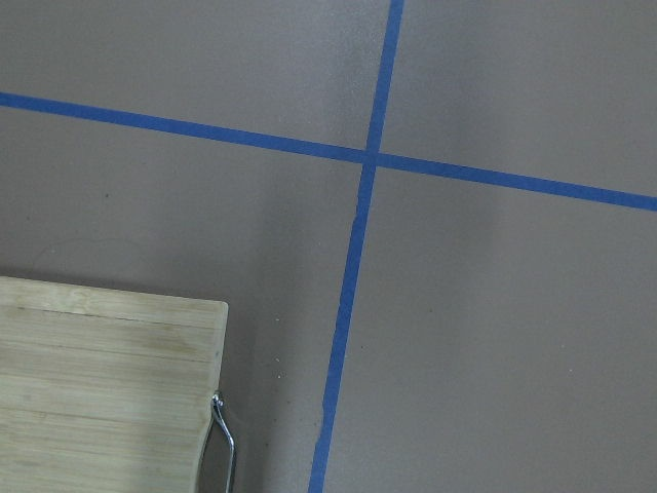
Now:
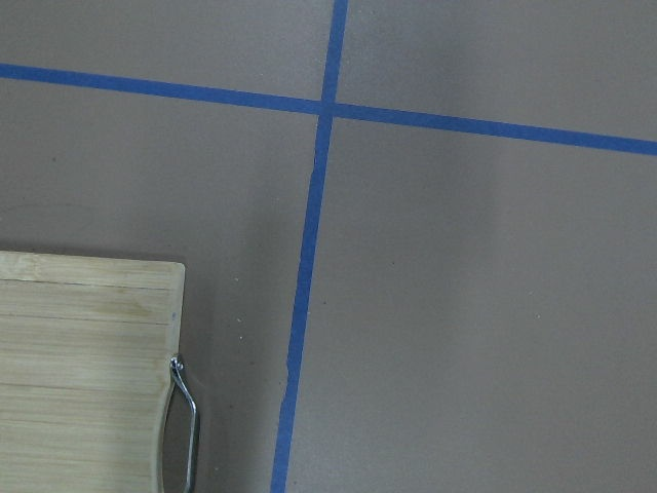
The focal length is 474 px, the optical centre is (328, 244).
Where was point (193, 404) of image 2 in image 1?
[231, 440]
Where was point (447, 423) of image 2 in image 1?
[476, 470]
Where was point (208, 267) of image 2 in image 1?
[251, 307]
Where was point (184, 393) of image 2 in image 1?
[223, 430]
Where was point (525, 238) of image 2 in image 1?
[558, 292]
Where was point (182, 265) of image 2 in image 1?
[226, 304]
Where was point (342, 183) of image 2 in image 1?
[382, 230]
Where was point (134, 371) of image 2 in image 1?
[177, 406]
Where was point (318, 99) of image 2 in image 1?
[363, 148]
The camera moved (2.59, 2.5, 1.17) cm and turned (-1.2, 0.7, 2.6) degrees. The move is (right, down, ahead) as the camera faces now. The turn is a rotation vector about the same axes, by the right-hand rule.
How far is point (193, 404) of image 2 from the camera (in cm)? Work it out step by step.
Same point in image 1: (231, 440)
Lens distortion: small
With the camera's turn undone = (231, 440) rotated by (1.2, -0.7, -2.6) degrees = (235, 433)
Shift in x = 235 - 193 = 42 px
Pixels from centre = 235 - 328 = -93 px
Depth = (focal length * move right - pixels from centre * move ahead) / shift = (474 * 2.59 - (-93) * 1.17) / 42 = (1227.66 - (-108.81)) / 42 = 1336.47 / 42 = 31.8 cm
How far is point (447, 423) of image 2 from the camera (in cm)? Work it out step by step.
Same point in image 1: (476, 470)
Lens distortion: small
With the camera's turn undone = (476, 470) rotated by (1.2, -0.7, -2.6) degrees = (478, 450)
Shift in x = 478 - 447 = 31 px
Pixels from centre = 478 - 328 = 150 px
Depth = (focal length * move right - pixels from centre * move ahead) / shift = (474 * 2.59 - 150 * 1.17) / 31 = (1227.66 - 175.5) / 31 = 1052.16 / 31 = 33.9 cm
